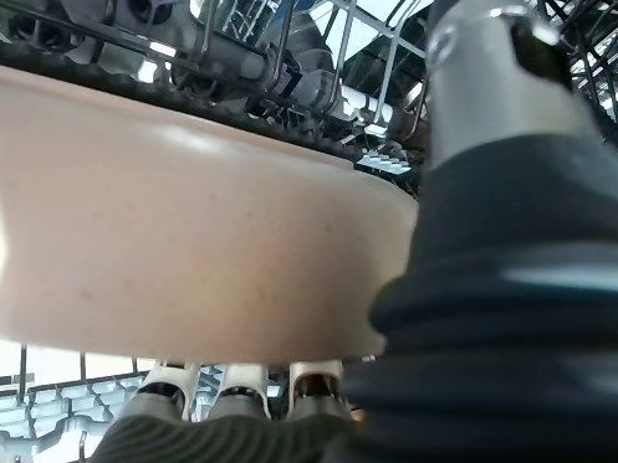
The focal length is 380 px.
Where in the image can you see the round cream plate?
(157, 241)

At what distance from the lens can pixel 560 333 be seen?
49mm

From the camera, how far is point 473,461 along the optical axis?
0.048 m

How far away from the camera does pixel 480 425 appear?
49 millimetres

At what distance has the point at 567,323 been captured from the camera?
49mm

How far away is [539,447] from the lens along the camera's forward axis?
0.046 metres

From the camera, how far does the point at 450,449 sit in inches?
1.94

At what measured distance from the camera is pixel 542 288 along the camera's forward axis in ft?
0.164

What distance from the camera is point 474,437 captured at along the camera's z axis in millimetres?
49
